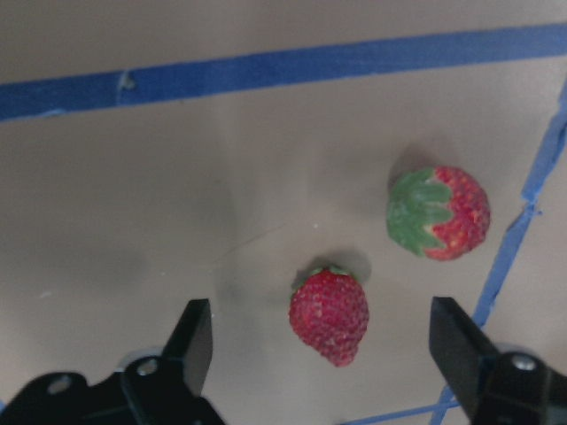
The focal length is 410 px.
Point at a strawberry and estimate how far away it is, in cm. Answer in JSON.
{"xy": [438, 207], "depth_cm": 12.7}
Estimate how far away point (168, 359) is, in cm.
10.9
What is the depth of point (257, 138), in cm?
12.5
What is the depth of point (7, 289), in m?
0.145
